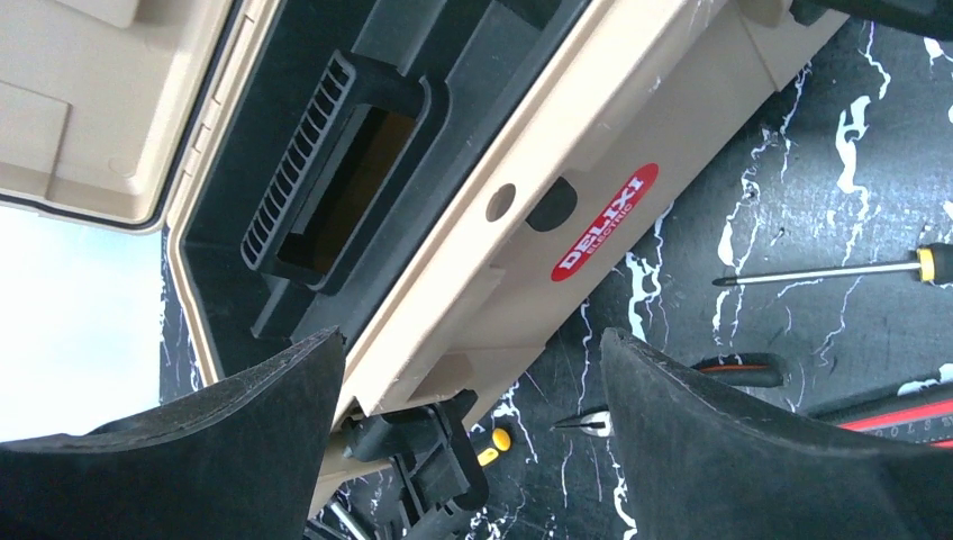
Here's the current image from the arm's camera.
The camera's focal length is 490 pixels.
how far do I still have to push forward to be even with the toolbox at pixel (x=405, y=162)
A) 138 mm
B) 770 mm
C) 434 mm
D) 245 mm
A)
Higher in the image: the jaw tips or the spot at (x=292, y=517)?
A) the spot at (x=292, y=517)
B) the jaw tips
B)
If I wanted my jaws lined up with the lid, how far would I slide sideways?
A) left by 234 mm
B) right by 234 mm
A)
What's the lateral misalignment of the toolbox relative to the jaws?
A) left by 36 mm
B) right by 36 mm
A)
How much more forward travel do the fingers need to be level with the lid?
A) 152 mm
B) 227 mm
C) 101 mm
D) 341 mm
B)
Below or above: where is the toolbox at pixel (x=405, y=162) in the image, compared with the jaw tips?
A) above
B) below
A)
